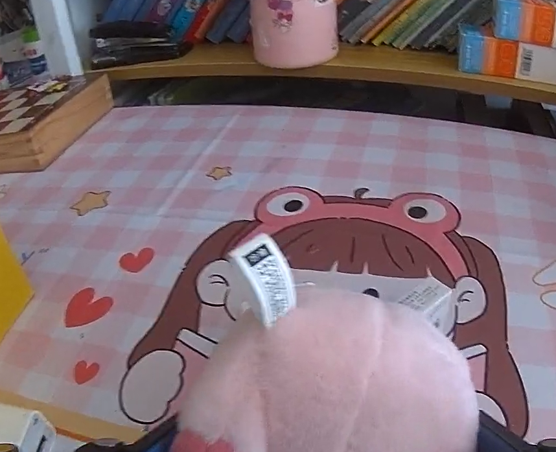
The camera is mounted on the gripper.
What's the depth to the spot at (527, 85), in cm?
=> Roughly 40.8 cm from the viewpoint.
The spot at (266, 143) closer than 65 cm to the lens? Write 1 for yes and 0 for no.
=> 1
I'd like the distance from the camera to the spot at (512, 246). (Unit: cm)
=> The depth is 28.5 cm.
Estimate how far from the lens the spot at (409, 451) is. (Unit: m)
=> 0.094 m from the camera.
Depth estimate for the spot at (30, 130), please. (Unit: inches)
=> 16.5 in or so.
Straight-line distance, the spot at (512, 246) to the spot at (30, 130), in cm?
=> roughly 42.6 cm
